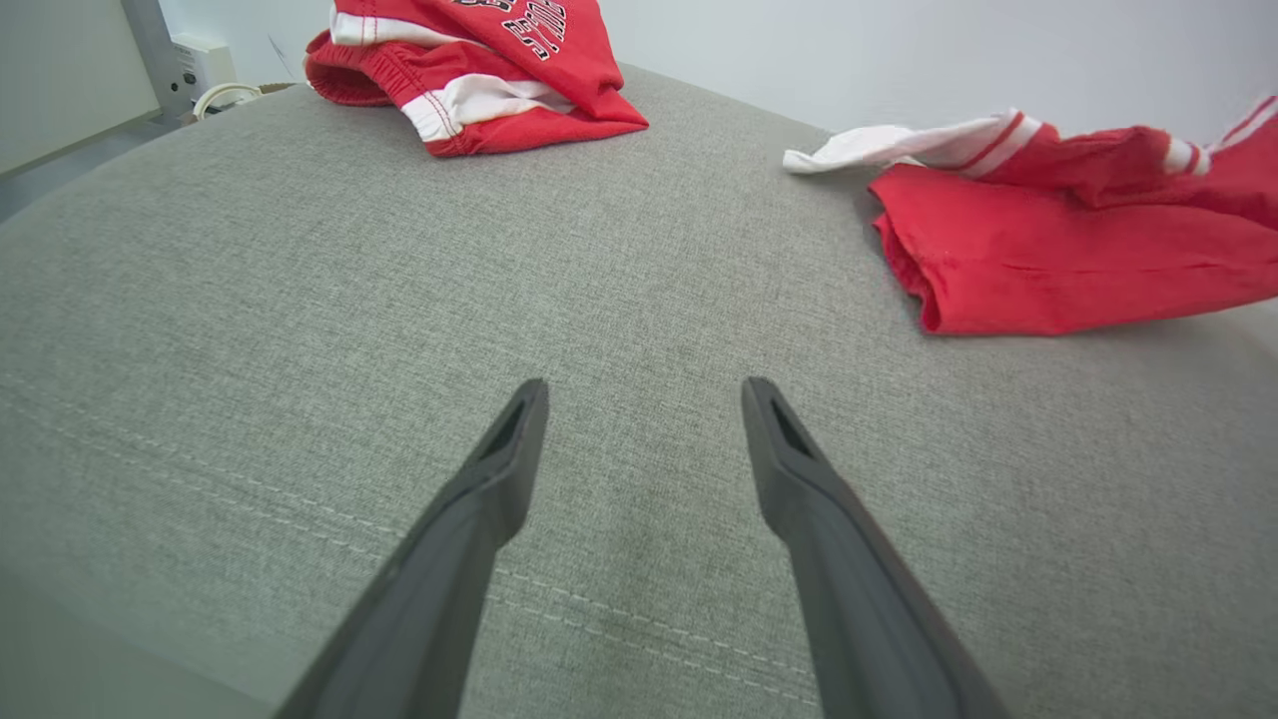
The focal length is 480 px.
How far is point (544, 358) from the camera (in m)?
0.174
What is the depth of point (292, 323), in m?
0.166
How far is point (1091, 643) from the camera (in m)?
0.152
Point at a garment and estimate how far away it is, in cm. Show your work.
Pixel: (494, 68)
Endpoints: (309, 78), (621, 78)
Span in pixels = 621 - 309 = 312 px
Actual span ≈ 17.0 cm
Depth = focal length × actual span / span in pixels = 480 × 17.0 / 312 = 26.2 cm
